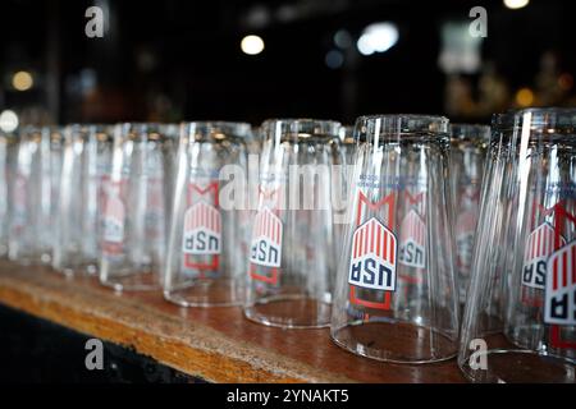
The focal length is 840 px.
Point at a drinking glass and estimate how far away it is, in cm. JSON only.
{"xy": [397, 243], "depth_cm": 50.3}
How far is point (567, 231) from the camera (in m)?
0.454
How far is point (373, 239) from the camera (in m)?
0.504
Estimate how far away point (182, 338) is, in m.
0.550
